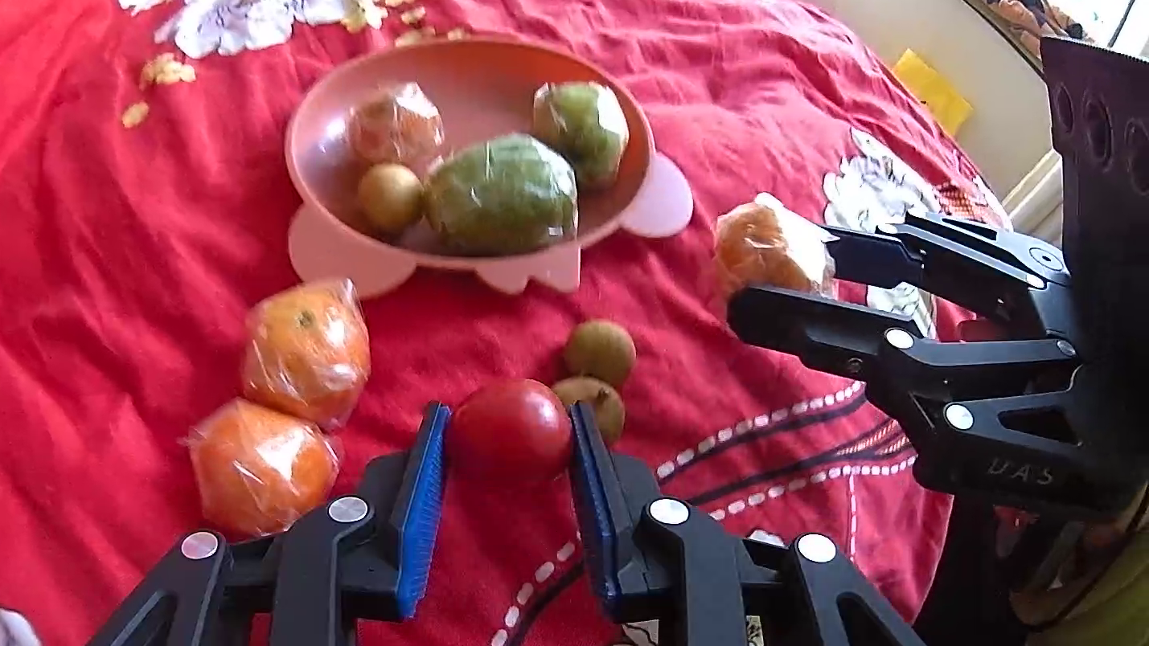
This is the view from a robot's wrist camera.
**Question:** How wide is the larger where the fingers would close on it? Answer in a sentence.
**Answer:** The true width of the larger is 5.3 cm.

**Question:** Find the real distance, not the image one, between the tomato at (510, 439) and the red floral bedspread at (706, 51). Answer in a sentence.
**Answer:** The 3D distance between the tomato and the red floral bedspread comes to 30.2 cm.

